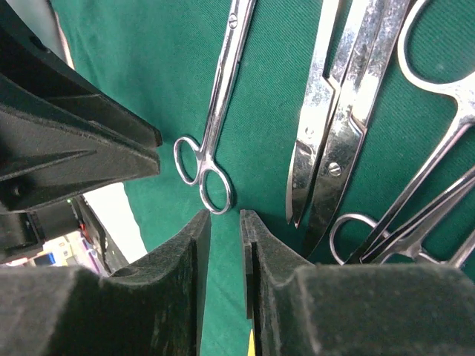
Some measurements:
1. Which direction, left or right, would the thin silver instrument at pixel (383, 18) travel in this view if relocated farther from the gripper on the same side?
right
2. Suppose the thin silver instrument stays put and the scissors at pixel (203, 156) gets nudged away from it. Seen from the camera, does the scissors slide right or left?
left
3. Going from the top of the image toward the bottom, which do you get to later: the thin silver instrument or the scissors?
the scissors
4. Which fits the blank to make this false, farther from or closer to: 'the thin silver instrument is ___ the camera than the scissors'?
farther from
